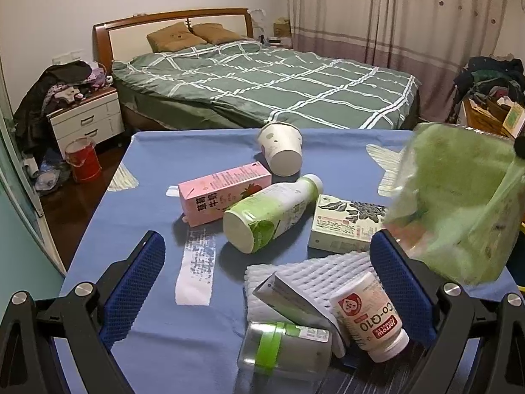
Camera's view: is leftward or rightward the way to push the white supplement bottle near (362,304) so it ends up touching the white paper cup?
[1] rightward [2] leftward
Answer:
2
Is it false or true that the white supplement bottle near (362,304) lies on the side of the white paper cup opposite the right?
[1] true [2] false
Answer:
2
